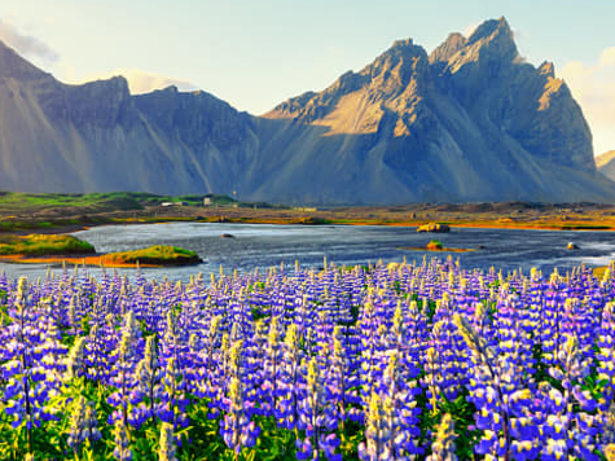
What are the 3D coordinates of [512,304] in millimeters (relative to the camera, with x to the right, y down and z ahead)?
(3030, 1153, 7804)

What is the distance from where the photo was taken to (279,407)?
650cm

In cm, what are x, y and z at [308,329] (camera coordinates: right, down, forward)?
(-1, 200, 992)

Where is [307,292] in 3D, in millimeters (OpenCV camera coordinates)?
(-46, 1434, 11340)

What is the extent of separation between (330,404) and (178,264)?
43.3 metres

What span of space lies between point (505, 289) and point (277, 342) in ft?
19.3

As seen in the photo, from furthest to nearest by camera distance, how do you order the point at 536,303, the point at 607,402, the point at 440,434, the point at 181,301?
the point at 181,301 → the point at 536,303 → the point at 607,402 → the point at 440,434

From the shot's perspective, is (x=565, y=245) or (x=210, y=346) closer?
(x=210, y=346)

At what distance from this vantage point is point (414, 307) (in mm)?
10351

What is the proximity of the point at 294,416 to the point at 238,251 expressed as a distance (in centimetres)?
5580

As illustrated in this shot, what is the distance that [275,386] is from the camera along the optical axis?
22.2ft

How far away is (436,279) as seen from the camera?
16762mm

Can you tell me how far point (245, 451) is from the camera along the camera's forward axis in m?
6.54

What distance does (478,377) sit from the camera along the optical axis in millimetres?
5233

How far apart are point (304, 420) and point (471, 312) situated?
16.6 ft

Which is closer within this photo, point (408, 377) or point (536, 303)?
point (408, 377)

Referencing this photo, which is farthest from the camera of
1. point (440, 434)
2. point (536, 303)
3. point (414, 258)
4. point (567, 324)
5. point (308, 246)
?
point (308, 246)

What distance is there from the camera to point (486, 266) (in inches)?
1918

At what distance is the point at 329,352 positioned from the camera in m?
7.55

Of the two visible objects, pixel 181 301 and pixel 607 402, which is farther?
pixel 181 301

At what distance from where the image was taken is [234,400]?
579 centimetres

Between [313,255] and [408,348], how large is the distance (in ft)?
165

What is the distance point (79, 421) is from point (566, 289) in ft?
34.0
